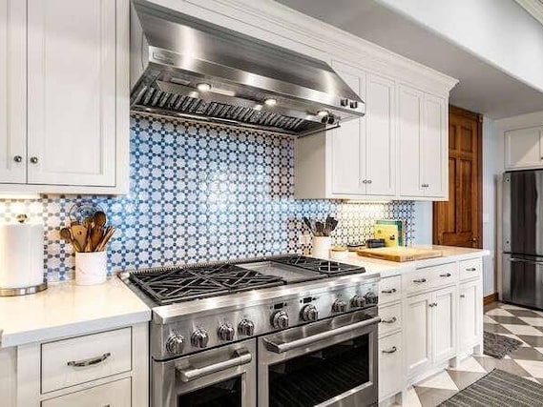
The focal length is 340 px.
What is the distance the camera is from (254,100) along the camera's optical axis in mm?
1753

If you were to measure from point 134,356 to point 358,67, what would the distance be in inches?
88.2

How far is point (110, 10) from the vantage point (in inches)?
61.4

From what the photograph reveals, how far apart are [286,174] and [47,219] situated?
1.49 m

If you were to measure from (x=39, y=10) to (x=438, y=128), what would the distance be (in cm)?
295

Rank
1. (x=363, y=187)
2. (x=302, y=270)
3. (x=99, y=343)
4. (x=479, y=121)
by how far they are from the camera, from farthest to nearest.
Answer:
1. (x=479, y=121)
2. (x=363, y=187)
3. (x=302, y=270)
4. (x=99, y=343)

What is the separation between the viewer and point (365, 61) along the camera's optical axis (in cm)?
250

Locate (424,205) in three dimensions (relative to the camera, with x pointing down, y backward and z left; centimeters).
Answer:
(2, -355, -158)

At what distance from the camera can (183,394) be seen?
1.33m

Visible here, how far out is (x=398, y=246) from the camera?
2936 mm

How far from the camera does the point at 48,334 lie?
1112 millimetres

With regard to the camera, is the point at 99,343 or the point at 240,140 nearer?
the point at 99,343

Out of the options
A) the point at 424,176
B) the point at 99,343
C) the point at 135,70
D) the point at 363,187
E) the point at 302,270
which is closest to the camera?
the point at 99,343

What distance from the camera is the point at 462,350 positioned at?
9.04 feet

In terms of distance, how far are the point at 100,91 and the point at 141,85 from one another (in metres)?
0.18

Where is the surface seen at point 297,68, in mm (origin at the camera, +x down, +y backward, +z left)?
(-752, -1912, -144)

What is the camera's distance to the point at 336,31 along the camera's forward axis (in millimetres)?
2292

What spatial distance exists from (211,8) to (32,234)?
1.41 m

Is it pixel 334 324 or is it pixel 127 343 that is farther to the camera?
pixel 334 324

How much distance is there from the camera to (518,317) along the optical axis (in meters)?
3.89

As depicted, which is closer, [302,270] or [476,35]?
[302,270]

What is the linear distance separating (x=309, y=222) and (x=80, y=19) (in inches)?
71.0

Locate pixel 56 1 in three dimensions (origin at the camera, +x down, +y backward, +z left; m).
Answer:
(-0.84, -1.44, 0.89)
